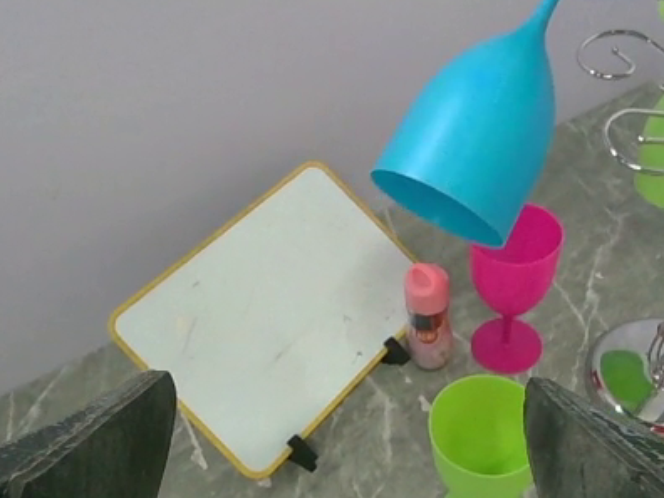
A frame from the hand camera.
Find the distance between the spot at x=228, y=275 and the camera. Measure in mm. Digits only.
665
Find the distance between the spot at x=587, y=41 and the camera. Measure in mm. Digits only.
868
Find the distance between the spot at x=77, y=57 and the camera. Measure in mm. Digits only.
598
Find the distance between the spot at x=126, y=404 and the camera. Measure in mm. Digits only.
121
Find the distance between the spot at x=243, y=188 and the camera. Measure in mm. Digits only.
760
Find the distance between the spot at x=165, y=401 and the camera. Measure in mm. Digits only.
144
